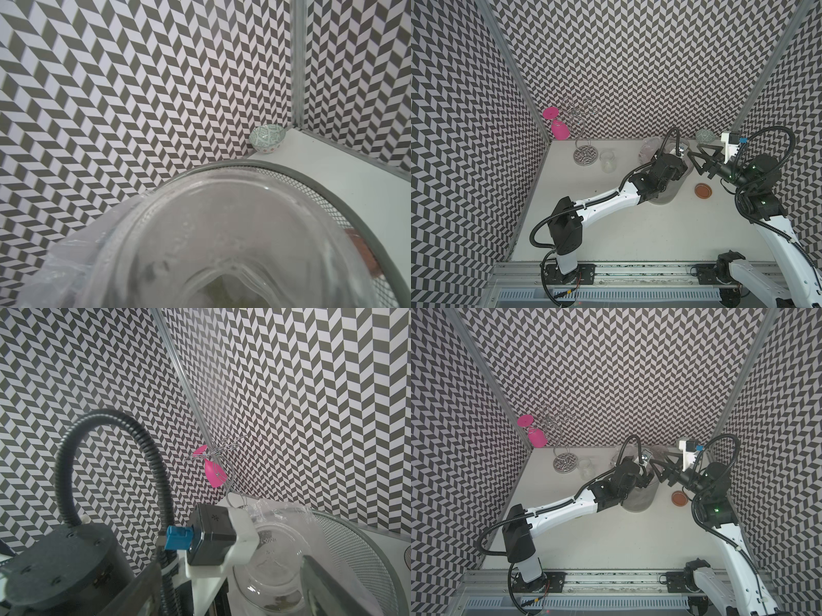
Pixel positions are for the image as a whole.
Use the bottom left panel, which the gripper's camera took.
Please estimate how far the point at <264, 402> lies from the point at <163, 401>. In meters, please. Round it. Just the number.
0.47
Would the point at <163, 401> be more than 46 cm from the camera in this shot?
Yes
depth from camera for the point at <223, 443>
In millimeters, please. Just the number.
816
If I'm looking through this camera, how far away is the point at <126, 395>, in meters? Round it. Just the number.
0.72
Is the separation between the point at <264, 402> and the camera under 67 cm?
Yes
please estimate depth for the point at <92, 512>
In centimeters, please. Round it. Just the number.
67
